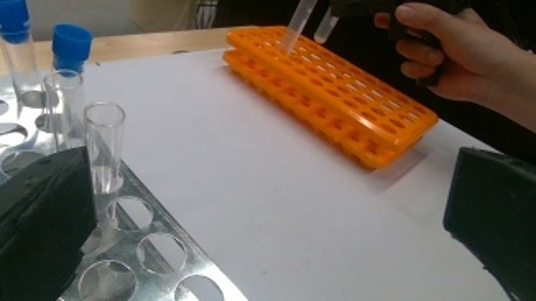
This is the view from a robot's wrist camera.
Would the NumPy slice img[:, :img.shape[1] // 2] include the blue cap seen at 73,38? Answer: Yes.
Is the claim 'the blue cap seen at 73,38 is not on the left side of the photo' correct? Answer: No.
